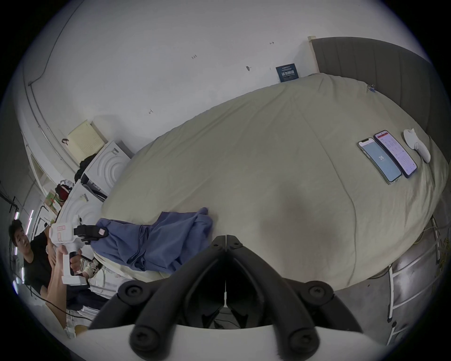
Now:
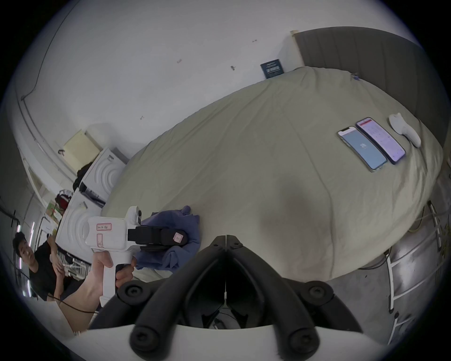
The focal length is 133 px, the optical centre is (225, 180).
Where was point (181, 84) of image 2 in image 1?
[194, 80]
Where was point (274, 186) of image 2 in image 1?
[300, 192]
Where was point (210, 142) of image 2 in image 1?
[226, 141]
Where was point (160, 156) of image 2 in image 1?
[169, 152]
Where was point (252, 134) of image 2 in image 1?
[272, 136]
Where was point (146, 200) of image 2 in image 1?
[152, 198]
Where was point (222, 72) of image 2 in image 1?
[237, 72]
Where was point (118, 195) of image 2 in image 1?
[122, 190]
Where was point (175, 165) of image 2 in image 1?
[186, 163]
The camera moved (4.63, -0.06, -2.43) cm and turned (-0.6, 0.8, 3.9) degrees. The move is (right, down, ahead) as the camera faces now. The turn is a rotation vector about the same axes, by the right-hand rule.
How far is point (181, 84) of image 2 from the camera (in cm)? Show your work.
Match in image 1: (194, 80)
Lens distortion: too large to triangulate
Depth ≈ 91.2 cm
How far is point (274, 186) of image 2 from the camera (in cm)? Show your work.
Match in image 1: (300, 192)
Lens distortion: too large to triangulate
Depth ≈ 27.4 cm
